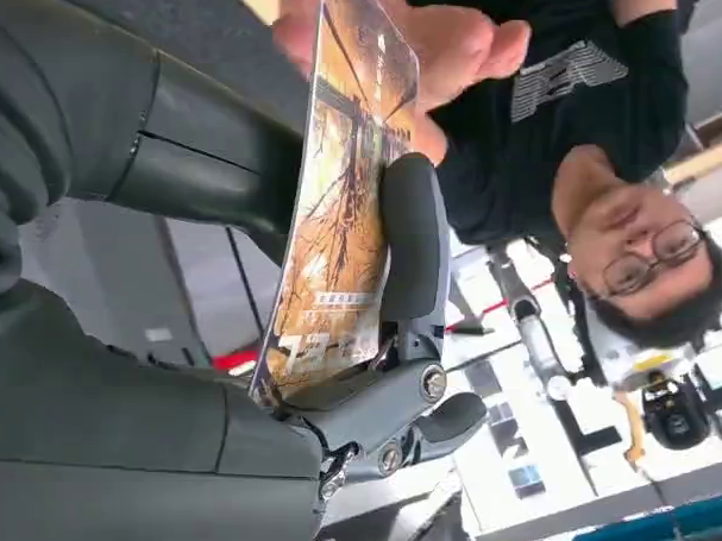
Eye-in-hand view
<question>Looking at this photo, is the spot at (104, 237) or the spot at (521, 205) farther from where the picture was taken?</question>
<answer>the spot at (104, 237)</answer>
<question>The spot at (102, 296): how much farther than the spot at (518, 155)? Say it as you would aloud.</question>
<answer>twenty-five centimetres</answer>
<question>Can you tell how far the spot at (541, 157) is from the camera? Say it as you would aloud.</question>
<answer>eighty-four centimetres</answer>
<question>I'd like the distance from the camera to the spot at (510, 225). Say it as you would aloud.</question>
<answer>ninety centimetres</answer>
